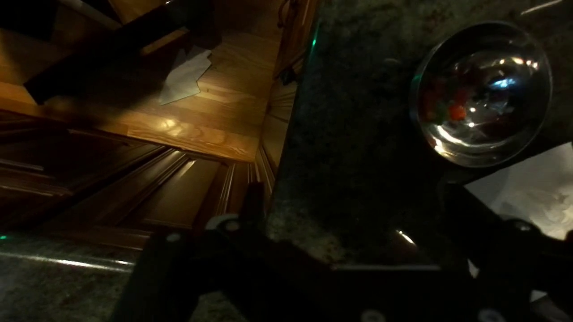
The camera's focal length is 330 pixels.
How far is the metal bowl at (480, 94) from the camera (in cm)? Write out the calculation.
Physical size ≈ 12.4 cm
Opposite edges: (423, 133), (545, 56)
Size in pixels = √((545 - 423)² + (133 - 56)²) = 144 px
Depth = focal length × physical size / size in pixels = 330 × 12.4 / 144 = 28.4 cm
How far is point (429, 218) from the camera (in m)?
0.36
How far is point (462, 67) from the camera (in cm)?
31.2
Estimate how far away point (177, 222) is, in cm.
49.4
